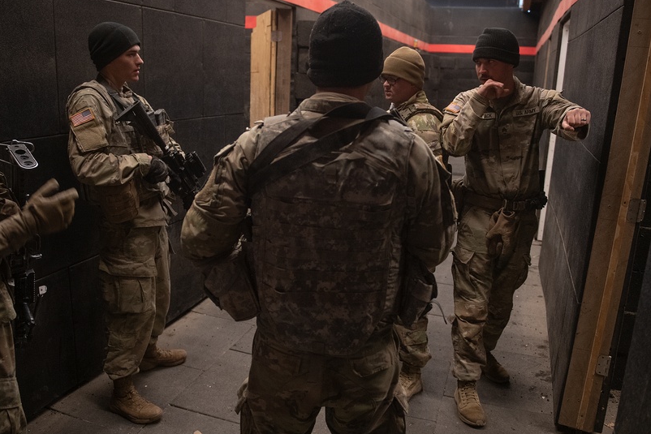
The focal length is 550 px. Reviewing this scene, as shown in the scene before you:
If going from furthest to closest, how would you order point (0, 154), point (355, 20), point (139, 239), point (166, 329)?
point (166, 329) → point (139, 239) → point (0, 154) → point (355, 20)

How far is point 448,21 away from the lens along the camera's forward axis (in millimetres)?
14503

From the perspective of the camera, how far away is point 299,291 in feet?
5.61

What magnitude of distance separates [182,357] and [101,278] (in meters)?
0.82

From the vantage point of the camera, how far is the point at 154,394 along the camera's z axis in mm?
3094

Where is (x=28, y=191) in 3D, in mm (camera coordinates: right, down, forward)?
(-1417, -120, 2603)

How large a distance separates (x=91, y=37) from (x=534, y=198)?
8.04ft

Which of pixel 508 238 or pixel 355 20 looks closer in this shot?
pixel 355 20

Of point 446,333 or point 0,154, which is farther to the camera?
point 446,333

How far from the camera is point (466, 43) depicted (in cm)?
1455

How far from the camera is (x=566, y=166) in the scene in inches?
155

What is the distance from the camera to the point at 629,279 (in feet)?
8.49

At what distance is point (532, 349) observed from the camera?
3.85m

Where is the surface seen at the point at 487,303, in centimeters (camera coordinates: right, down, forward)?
(89, 48, 307)

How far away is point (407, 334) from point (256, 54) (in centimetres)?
418

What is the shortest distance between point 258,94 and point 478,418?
14.3 ft

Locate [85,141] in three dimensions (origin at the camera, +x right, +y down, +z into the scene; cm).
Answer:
(-114, -36, 259)

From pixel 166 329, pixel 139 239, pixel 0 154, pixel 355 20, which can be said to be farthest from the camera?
pixel 166 329

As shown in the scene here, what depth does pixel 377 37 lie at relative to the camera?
5.56 feet

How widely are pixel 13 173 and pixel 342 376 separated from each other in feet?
4.94

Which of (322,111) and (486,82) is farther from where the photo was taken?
(486,82)

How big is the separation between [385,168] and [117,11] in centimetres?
225

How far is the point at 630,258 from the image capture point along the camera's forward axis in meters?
2.60
